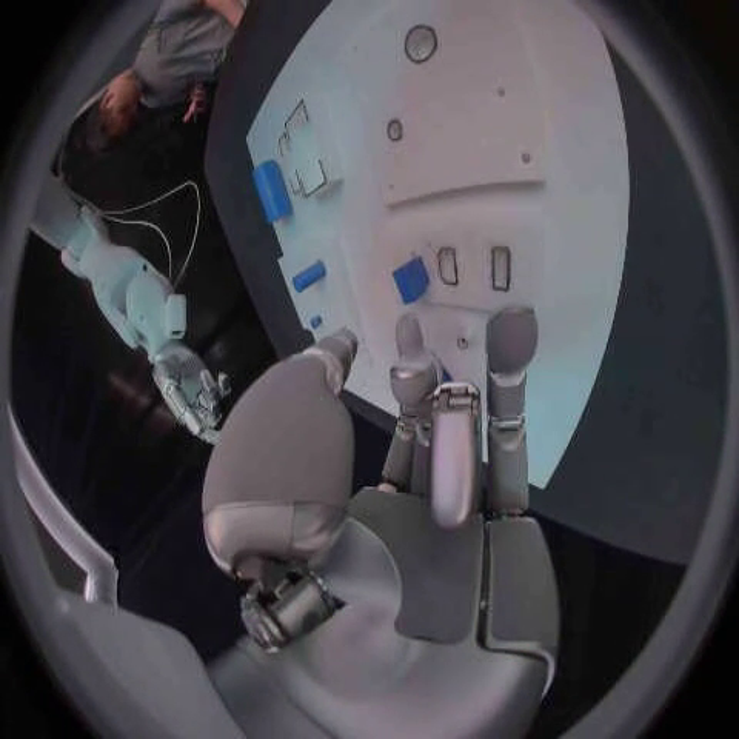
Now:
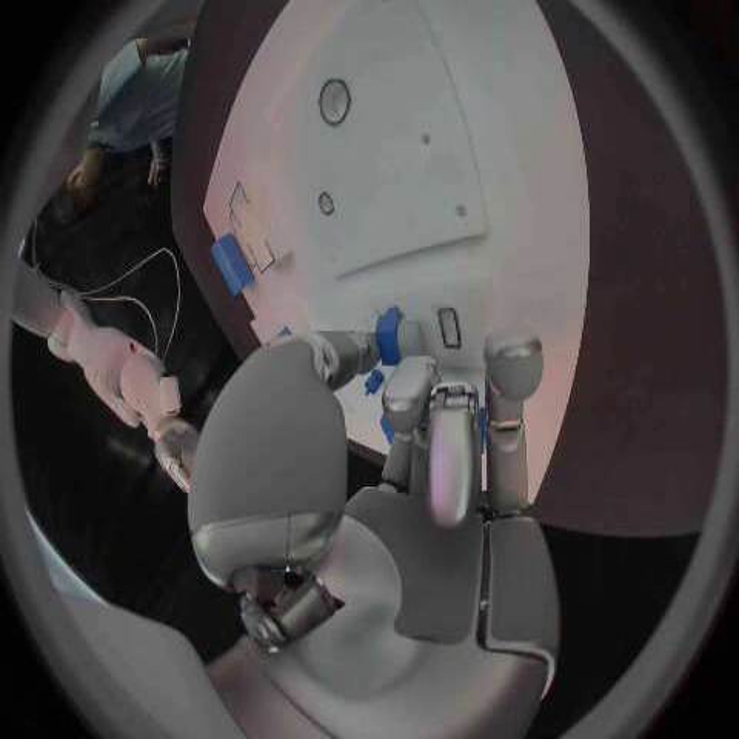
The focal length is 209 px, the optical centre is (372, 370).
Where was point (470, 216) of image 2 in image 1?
[533, 163]
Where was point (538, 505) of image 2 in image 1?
[547, 497]
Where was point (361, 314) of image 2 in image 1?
[407, 247]
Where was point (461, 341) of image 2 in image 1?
[509, 284]
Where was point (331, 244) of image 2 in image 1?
[391, 170]
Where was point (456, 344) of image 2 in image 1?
[504, 286]
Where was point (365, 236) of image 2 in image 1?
[430, 165]
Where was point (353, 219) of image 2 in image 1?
[420, 148]
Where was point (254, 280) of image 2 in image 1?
[292, 210]
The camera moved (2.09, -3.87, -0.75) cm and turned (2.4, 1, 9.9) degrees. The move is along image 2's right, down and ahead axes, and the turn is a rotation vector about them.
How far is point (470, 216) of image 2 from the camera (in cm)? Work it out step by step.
In image 1: (533, 163)
Lens distortion: too large to triangulate
Depth by eye ≈ 8.2 cm
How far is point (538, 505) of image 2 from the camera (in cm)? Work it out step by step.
In image 1: (547, 497)
Lens distortion: too large to triangulate
Depth by eye ≈ 17.6 cm
